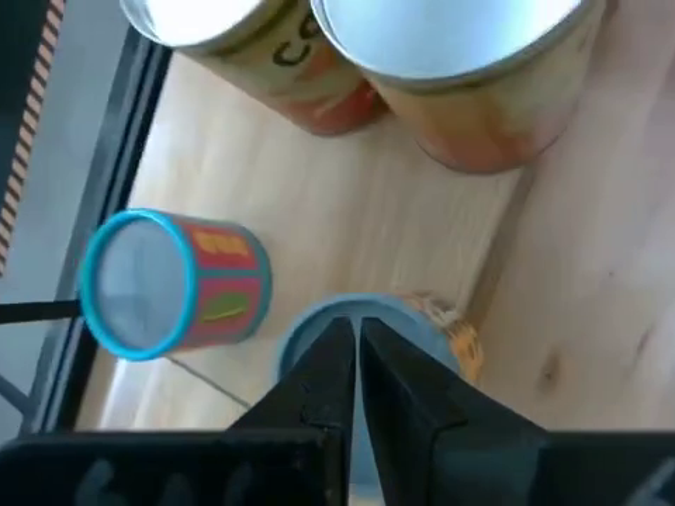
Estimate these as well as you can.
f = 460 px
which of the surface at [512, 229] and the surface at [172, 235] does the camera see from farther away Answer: The surface at [512, 229].
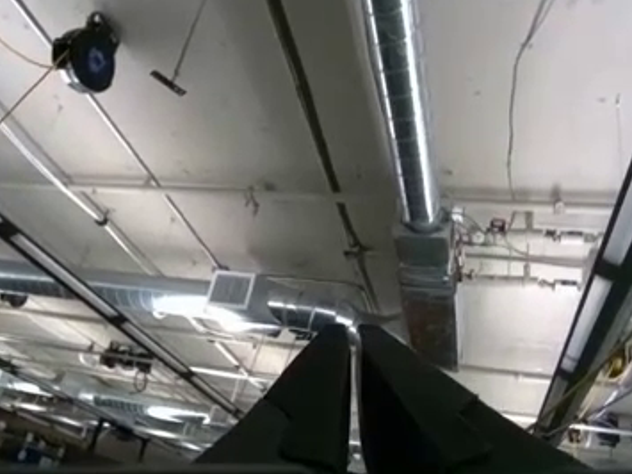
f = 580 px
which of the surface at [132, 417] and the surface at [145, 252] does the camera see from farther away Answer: The surface at [132, 417].
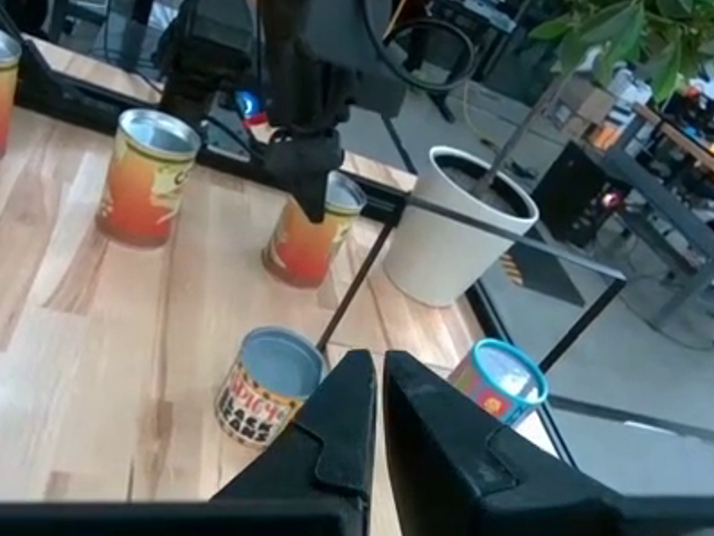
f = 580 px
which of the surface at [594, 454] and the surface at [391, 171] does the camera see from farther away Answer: The surface at [594, 454].
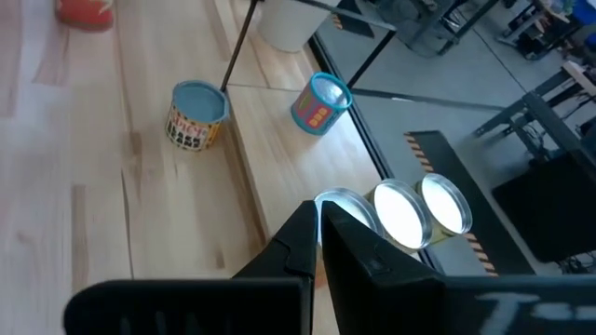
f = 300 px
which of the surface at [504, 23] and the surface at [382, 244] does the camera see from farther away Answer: The surface at [504, 23].
